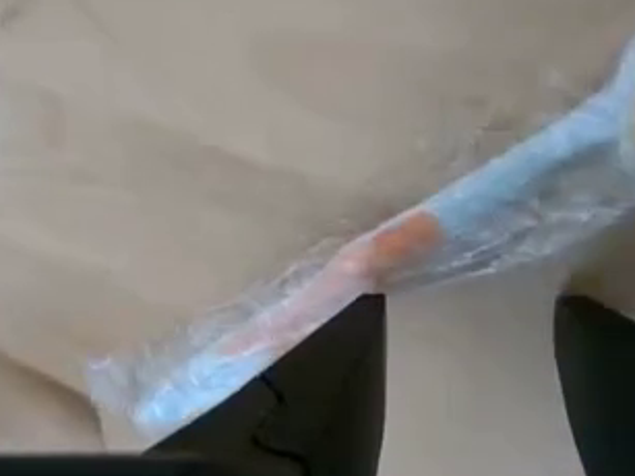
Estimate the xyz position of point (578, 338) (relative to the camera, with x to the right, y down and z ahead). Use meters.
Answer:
(0.037, 0.014, 0.092)

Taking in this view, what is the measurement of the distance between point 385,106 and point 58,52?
63mm

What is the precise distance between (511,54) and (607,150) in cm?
1.7

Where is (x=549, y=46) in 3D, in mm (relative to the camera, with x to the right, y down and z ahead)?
(29, -24, 80)

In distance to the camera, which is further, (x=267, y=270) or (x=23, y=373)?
(x=23, y=373)

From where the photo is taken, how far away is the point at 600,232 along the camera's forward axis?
8.7 cm

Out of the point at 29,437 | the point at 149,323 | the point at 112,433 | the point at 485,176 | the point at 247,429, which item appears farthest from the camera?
the point at 29,437

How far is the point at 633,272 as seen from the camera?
0.087 meters

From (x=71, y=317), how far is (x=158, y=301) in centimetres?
2.8

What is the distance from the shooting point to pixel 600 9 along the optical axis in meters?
0.075

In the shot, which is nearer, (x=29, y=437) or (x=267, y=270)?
(x=267, y=270)

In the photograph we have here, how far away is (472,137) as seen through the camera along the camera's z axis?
0.090 metres

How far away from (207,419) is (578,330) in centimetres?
5.3

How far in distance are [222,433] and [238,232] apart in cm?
5.8

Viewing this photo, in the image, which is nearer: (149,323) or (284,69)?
(284,69)

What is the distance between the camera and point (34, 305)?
0.523ft

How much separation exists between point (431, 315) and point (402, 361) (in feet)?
0.036

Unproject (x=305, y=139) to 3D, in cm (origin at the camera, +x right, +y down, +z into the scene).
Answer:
(-0.2, -1.5, 10.5)

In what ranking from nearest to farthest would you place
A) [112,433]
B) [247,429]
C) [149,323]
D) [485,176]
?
[247,429]
[485,176]
[149,323]
[112,433]

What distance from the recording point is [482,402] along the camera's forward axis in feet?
0.356

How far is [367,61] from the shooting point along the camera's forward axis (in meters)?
0.094

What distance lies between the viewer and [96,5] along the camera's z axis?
11.4 centimetres

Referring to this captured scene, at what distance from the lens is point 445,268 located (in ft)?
0.334
